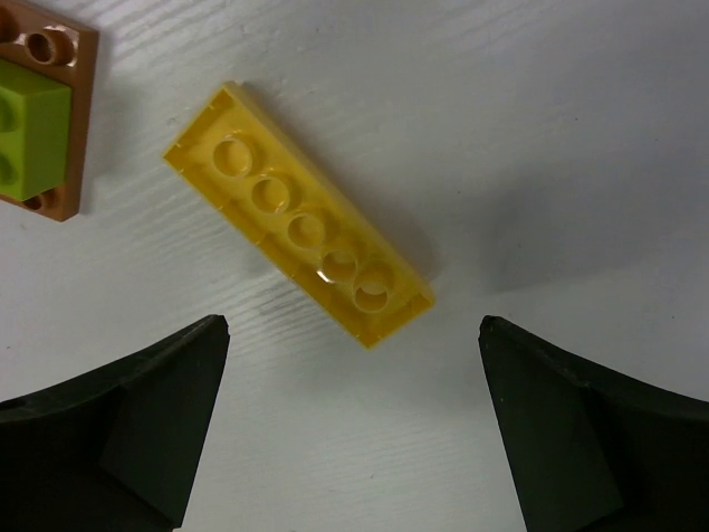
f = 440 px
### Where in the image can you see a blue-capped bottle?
There isn't a blue-capped bottle in this view.

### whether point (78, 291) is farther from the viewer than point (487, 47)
Yep.

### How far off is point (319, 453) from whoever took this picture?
20.3 cm.

